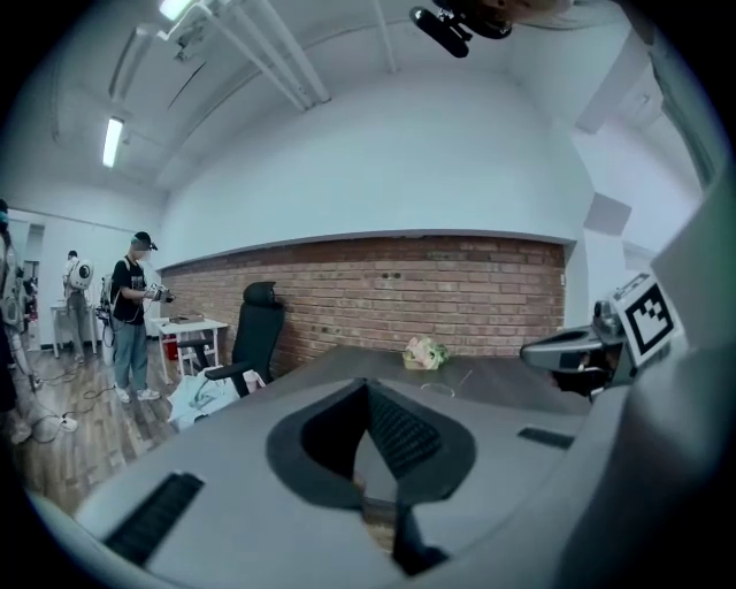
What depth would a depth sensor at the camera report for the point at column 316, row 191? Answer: 100 centimeters
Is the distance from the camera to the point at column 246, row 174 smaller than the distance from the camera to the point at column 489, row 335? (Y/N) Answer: N
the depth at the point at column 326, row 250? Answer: 112 centimeters
